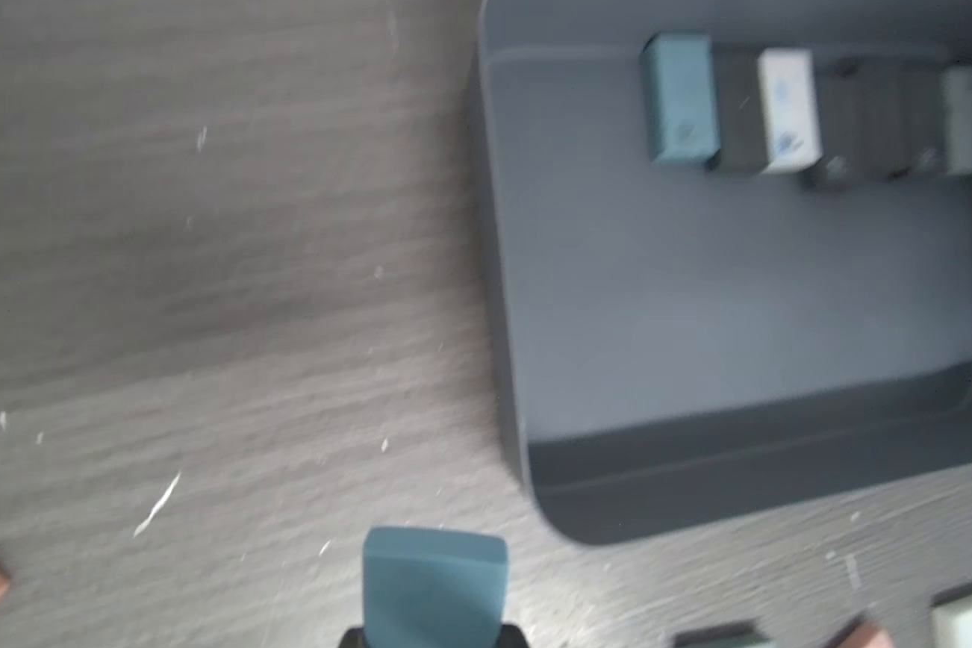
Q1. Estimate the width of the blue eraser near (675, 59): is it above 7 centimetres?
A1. no

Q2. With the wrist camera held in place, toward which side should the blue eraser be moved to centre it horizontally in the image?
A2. left

